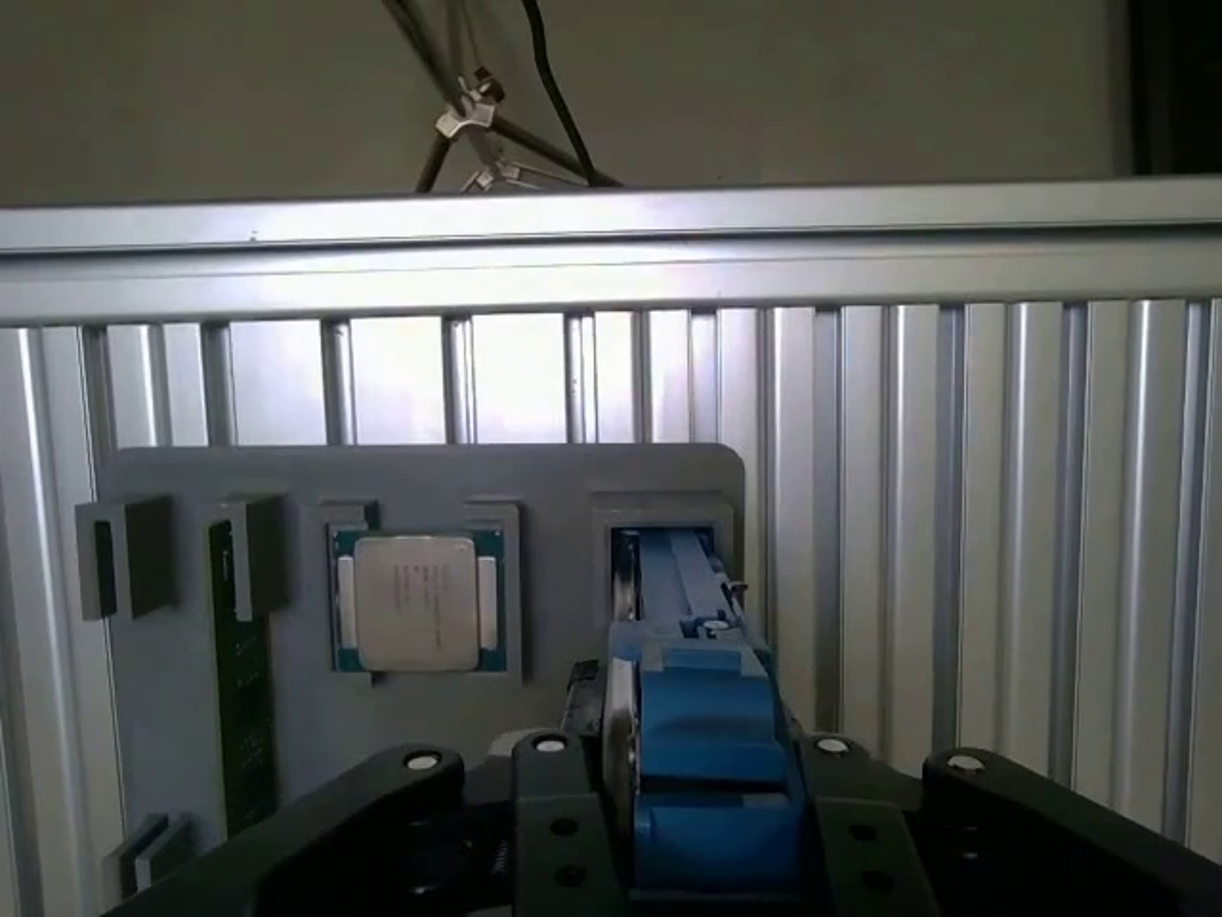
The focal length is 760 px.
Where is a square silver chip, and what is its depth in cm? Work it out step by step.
Location: (417, 581)
Edges: (415, 536), (419, 672)
Size in the image = √((419 − 415)² + (672 − 536)²) = 136 px
True size ≈ 4.2 cm
Depth = focal length × true size ÷ size in the image = 760 × 4.2 ÷ 136 = 23.5 cm
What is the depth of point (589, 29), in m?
0.98
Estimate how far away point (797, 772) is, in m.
0.11
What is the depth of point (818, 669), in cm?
25.1
